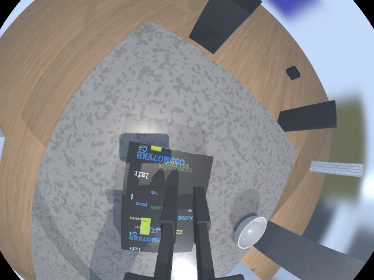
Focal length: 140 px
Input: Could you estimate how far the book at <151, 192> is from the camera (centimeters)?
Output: about 20.5 centimetres
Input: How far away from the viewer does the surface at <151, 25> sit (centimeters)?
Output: about 23.5 centimetres
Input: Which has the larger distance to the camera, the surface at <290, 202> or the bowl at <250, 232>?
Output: the surface at <290, 202>
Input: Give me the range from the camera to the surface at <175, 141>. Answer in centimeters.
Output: about 24.8 centimetres
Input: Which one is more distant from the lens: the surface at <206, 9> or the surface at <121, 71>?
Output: the surface at <206, 9>
